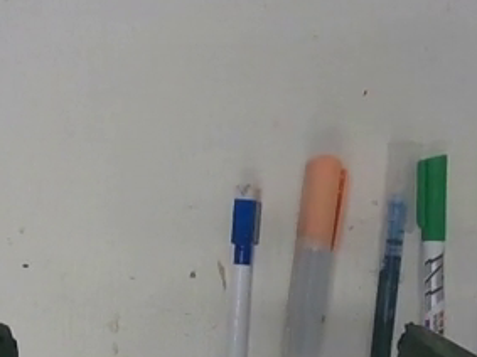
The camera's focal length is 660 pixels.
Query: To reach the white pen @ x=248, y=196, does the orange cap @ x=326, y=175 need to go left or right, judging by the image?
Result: left
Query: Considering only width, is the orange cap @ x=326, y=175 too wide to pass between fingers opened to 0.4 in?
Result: yes
